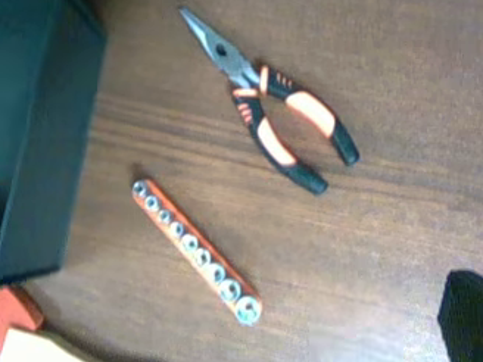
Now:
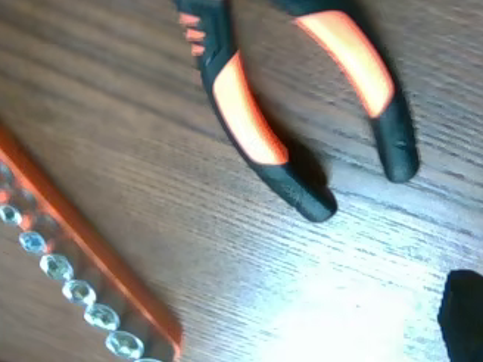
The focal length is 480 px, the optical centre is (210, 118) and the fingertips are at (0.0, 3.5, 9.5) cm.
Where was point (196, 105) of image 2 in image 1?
[250, 153]
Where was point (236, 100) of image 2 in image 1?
[268, 135]
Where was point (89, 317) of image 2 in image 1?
[207, 273]
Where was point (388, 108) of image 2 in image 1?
[334, 128]
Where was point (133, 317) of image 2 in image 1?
[231, 277]
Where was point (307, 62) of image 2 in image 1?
[296, 124]
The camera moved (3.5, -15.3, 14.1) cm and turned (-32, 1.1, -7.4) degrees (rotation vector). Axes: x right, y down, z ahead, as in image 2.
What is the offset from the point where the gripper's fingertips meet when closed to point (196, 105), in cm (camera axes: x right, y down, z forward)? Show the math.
Match in image 1: (250, 153)
Lens distortion: small
With the camera's turn undone = (250, 153) rotated by (32, -1.1, 7.4) degrees = (259, -129)
Parallax in y = -129 - 105 = -234 px
Pixels from centre = -129 - 118 = -247 px
Depth = (focal length * move down - pixels from centre * move ahead) / parallax = (480 * (-15.3) - (-247) * 14.1) / (-234) = (-7344 - (-3482.7)) / (-234) = -3861.3 / (-234) = 16.5 cm
Right of the camera = (x - centre x) * depth / focal length = (196 - 210) * 16.5 / 480 = -0.5 cm
Down from the camera = (y - centre y) * depth / focal length = (105 - 118) * 16.5 / 480 = -0.4 cm
Offset = (right, down, depth) - fingertips = (-0.5, -0.4, 16.5) - (0.0, 3.5, 9.5) = (-0.5, -3.9, 7.0) cm
Between the fingers? no
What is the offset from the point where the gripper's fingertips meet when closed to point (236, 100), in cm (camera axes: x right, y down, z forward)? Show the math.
Match in image 1: (268, 135)
Lens distortion: small
With the camera's turn undone = (268, 135) rotated by (32, -1.1, 7.4) degrees = (283, -149)
Parallax in y = -149 - 100 = -249 px
Pixels from centre = -149 - 118 = -267 px
Depth = (focal length * move down - pixels from centre * move ahead) / parallax = (480 * (-15.3) - (-267) * 14.1) / (-249) = (-7344 - (-3764.7)) / (-249) = -3579.3 / (-249) = 14.4 cm
Right of the camera = (x - centre x) * depth / focal length = (236 - 210) * 14.4 / 480 = 0.8 cm
Down from the camera = (y - centre y) * depth / focal length = (100 - 118) * 14.4 / 480 = -0.5 cm
Offset = (right, down, depth) - fingertips = (0.8, -0.5, 14.4) - (0.0, 3.5, 9.5) = (0.8, -4.0, 4.9) cm
Between the fingers? no
